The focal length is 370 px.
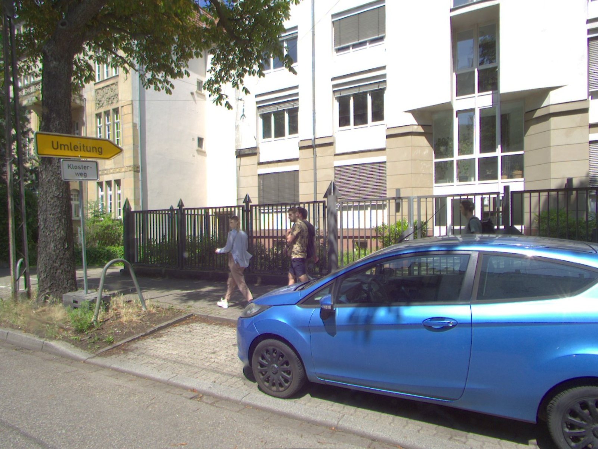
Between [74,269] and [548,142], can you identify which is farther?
[548,142]

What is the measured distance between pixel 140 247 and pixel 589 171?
1399cm

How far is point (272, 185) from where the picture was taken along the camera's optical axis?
648 inches

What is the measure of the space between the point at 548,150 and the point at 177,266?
12.0 meters

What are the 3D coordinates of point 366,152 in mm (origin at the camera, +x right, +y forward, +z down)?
(2607, 14248, -2675)

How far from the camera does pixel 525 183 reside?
40.0 ft

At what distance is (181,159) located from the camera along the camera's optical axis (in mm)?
23940

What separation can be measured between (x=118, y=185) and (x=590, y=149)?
22293 millimetres

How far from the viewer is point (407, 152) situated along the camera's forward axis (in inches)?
530

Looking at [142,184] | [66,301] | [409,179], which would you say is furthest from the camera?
[142,184]

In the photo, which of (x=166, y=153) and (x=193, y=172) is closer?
(x=166, y=153)

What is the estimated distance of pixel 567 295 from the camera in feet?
8.42

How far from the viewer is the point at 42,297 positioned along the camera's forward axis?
21.5 feet

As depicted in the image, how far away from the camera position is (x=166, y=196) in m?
22.8

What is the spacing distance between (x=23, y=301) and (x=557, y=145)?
14.3 metres

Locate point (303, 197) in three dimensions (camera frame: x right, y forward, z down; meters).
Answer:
(0.18, 15.57, -1.09)

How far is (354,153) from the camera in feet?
47.4

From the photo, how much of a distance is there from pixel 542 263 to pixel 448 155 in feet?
39.6

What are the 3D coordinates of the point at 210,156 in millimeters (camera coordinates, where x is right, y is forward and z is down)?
(-6240, 25968, -4625)

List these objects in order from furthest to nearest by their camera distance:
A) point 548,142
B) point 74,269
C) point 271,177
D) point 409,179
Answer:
point 271,177
point 409,179
point 548,142
point 74,269

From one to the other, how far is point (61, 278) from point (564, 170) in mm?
13452

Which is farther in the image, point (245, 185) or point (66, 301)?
point (245, 185)

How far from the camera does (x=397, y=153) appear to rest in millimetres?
13661
